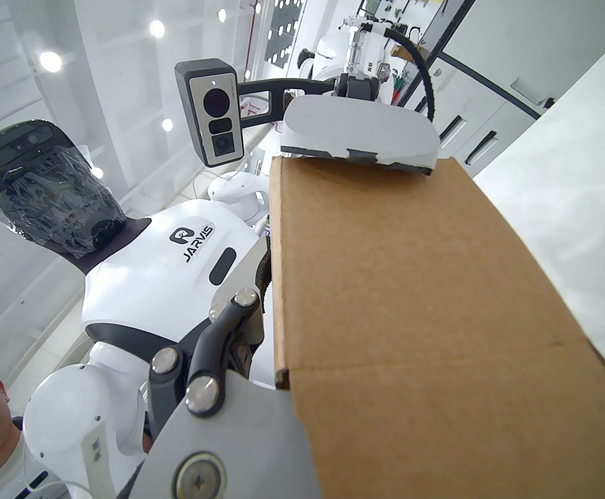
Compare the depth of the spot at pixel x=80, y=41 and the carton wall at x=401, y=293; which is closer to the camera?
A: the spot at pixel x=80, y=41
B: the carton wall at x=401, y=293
B: the carton wall at x=401, y=293

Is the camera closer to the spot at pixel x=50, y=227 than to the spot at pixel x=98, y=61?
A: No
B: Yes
B: Yes

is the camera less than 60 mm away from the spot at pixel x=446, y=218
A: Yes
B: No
B: No

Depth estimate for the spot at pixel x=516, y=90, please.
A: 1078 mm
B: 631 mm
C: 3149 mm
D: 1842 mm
B: 631 mm

